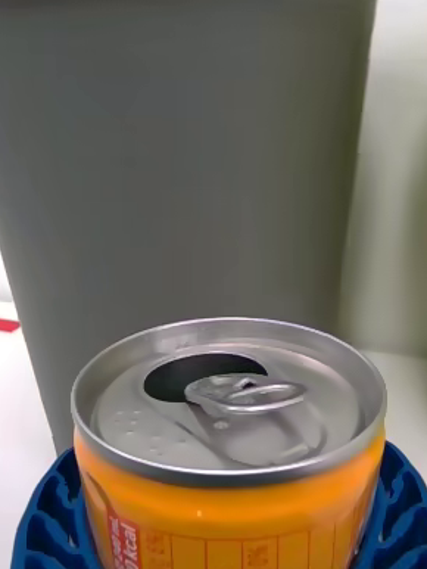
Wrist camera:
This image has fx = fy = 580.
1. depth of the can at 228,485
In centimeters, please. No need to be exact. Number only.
9
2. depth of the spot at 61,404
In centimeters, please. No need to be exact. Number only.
29
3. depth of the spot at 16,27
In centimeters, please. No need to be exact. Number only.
19
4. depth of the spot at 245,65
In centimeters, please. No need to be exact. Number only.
20
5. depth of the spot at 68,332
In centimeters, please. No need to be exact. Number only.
26
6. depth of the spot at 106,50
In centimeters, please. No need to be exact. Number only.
19
